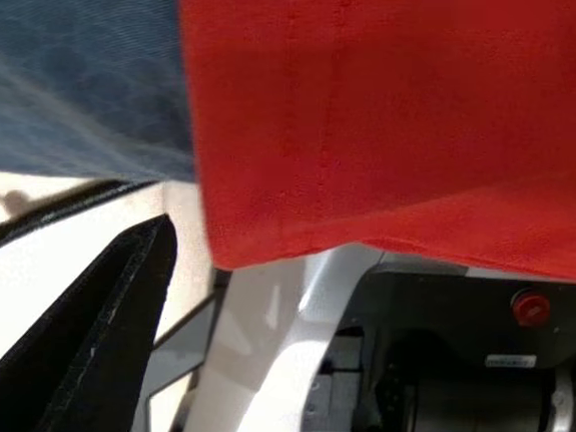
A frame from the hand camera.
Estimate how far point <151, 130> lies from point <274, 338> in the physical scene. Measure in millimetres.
362 millimeters
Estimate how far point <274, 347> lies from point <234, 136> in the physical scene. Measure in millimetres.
375 millimeters
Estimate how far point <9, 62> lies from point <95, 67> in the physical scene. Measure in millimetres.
13 millimeters
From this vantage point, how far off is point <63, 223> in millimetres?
693 millimeters
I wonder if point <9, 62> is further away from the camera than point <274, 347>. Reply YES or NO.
NO
